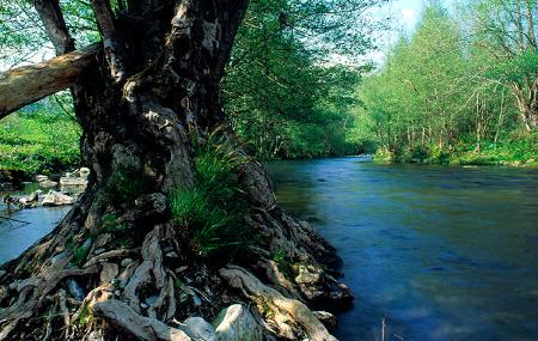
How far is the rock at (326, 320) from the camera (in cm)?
551.2
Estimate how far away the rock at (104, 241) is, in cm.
535.5
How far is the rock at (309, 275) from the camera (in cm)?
619.1
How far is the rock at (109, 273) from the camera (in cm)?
482.0
